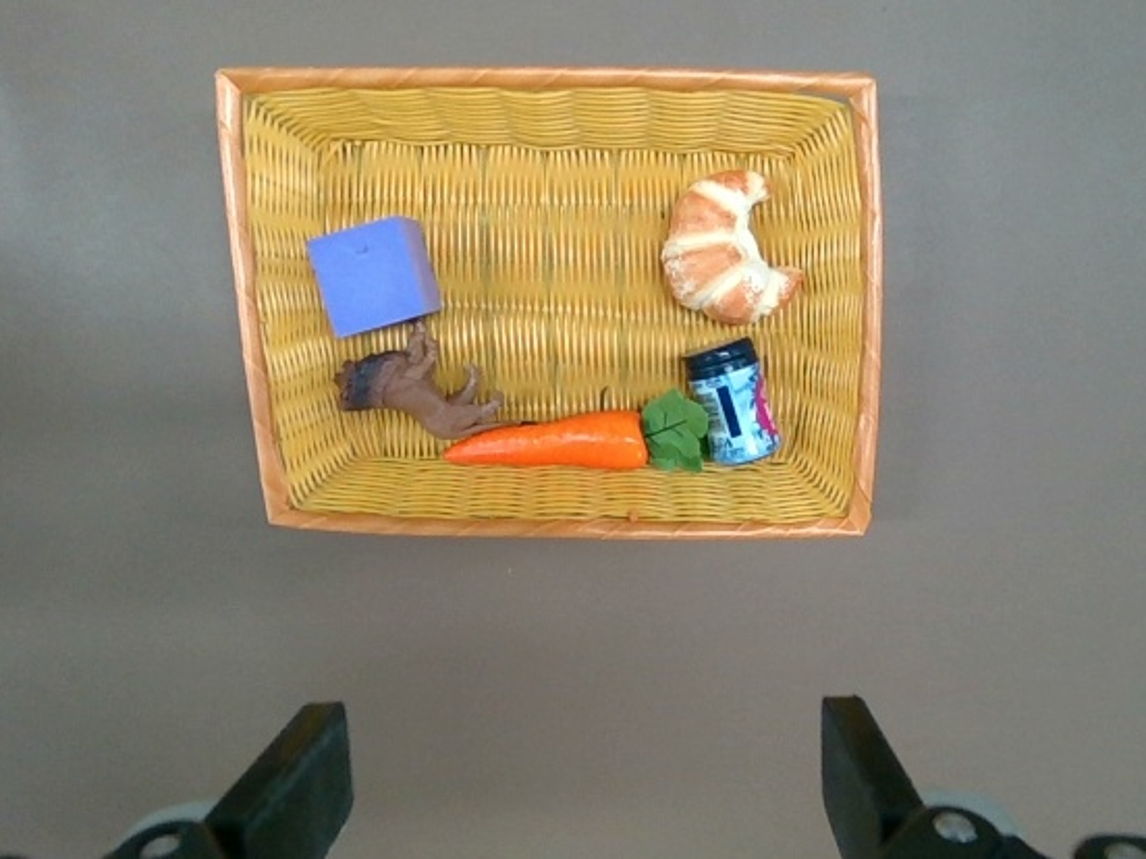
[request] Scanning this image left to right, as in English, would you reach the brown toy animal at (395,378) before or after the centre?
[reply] Before
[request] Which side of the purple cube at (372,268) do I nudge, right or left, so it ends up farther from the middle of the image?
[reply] Right
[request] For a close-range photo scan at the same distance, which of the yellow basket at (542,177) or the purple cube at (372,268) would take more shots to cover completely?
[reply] The yellow basket
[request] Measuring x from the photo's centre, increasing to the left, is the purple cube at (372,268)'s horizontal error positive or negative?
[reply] Positive
